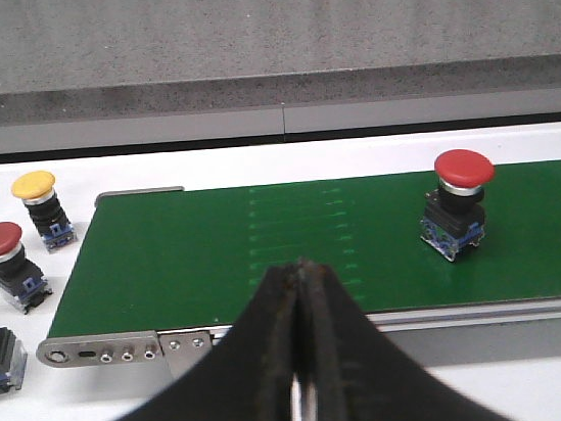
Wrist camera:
The camera sees the spare red button near (5, 263) at a depth of forty-two centimetres.
As for the spot at (547, 204) and the yellow button near (40, 206), the farther away is the yellow button near (40, 206).
The camera sees the spot at (21, 126) at a depth of sixty centimetres.
